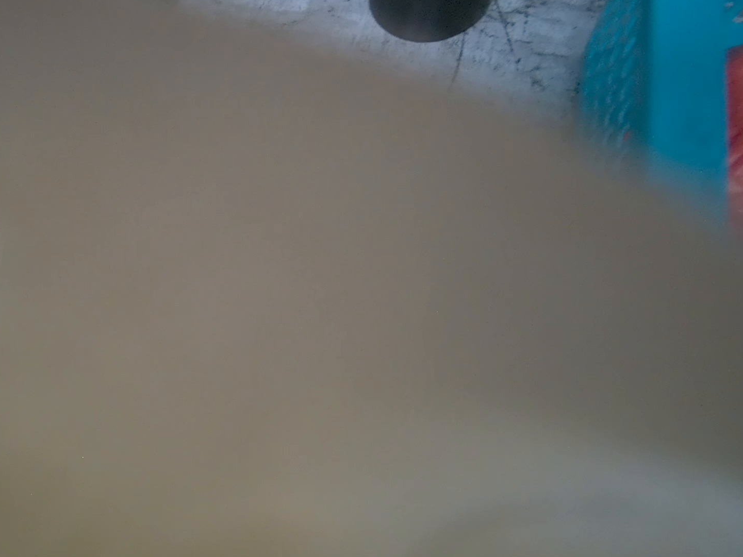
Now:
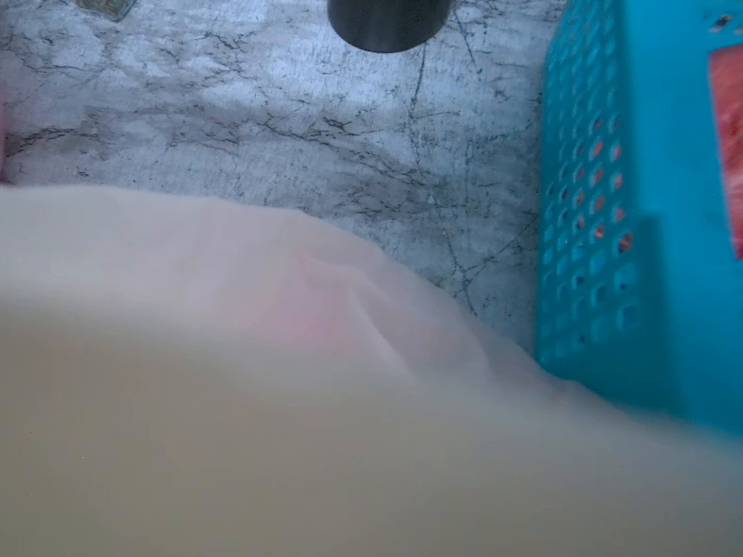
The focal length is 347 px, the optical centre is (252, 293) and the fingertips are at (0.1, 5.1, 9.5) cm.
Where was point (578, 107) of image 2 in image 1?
[612, 96]
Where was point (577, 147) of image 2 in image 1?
[608, 135]
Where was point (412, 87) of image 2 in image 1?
[448, 76]
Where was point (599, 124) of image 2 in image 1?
[629, 112]
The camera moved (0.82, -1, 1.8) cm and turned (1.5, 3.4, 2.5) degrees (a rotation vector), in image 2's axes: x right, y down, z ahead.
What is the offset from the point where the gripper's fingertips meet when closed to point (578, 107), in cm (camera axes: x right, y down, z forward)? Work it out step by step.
In image 1: (612, 96)
Lens distortion: small
Corrected for the turn = (612, 96) rotated by (-1.5, -3.4, -2.5) degrees = (559, 104)
Parallax in x = 559 - 578 = -19 px
Pixels from centre = 559 - 252 = 307 px
Depth = (focal length · move right - pixels from centre · move ahead) / parallax = (347 · 0.82 - 307 · 1.8) / (-19) = (284.54 - 552.6) / (-19) = -268.06 / (-19) = 14.1 cm
Right of the camera ≈ 13.3 cm
Down from the camera ≈ -7.1 cm
Offset = (right, down, depth) - fingertips = (13.3, -7.1, 14.1) - (0.1, 5.1, 9.5) = (13.2, -12.2, 4.6) cm
Between the fingers? no
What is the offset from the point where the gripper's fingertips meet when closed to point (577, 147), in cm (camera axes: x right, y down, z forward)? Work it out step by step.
In image 1: (608, 135)
Lens distortion: small, but non-square pixels can throw off triangulation
Depth by eye ≈ 14.5 cm
Right of the camera ≈ 13.7 cm
Down from the camera ≈ -5.7 cm
Offset = (right, down, depth) - fingertips = (13.7, -5.7, 14.5) - (0.1, 5.1, 9.5) = (13.6, -10.8, 5.0) cm
Between the fingers? no
